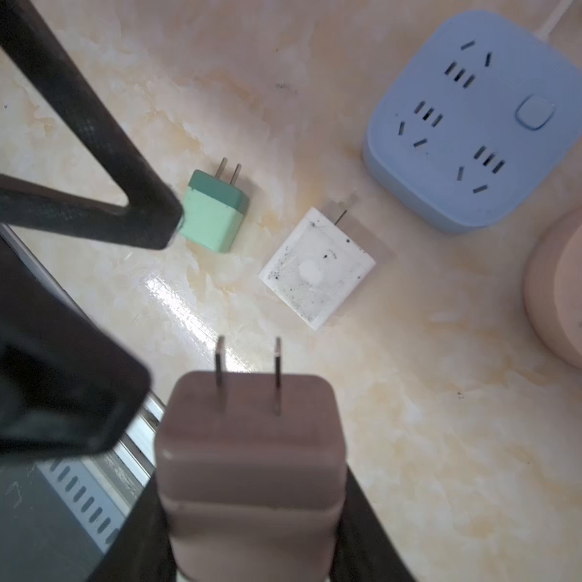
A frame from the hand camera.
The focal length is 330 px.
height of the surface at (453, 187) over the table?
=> Its height is 3.1cm.
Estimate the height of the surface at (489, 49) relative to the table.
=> Its height is 3.1cm.
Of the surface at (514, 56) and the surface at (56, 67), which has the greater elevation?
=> It's the surface at (56, 67).
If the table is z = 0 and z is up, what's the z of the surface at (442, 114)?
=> It's 3.1cm up.
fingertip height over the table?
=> The drop is 15.3cm.
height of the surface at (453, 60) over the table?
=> Its height is 3.1cm.
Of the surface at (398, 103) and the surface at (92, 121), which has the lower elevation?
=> It's the surface at (398, 103).
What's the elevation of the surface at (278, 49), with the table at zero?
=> Its height is 0.0cm.
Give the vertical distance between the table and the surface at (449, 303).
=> It's 0.0cm up.
